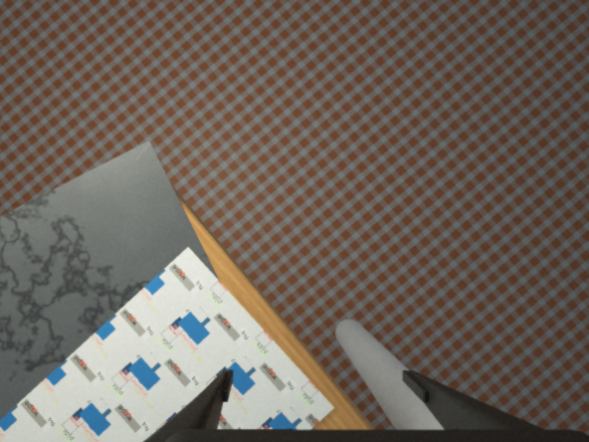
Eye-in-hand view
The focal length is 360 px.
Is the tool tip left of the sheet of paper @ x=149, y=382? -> No.
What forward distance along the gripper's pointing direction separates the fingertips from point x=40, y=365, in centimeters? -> That'd be 19.9 cm.
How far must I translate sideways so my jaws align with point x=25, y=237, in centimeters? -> Around 26.1 cm to the left.
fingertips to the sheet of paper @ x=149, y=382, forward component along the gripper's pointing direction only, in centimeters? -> Roughly 19.6 cm.
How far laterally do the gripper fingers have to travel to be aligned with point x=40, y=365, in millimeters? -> 244 mm to the left.
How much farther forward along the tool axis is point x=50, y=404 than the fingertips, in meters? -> Point x=50, y=404: 0.198 m.
